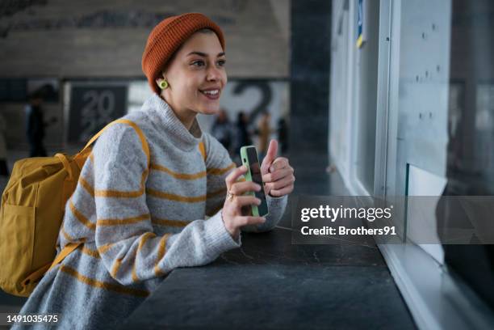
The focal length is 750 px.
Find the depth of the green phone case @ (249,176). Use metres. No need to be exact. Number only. 1.5
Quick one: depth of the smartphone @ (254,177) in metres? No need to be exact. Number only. 1.5
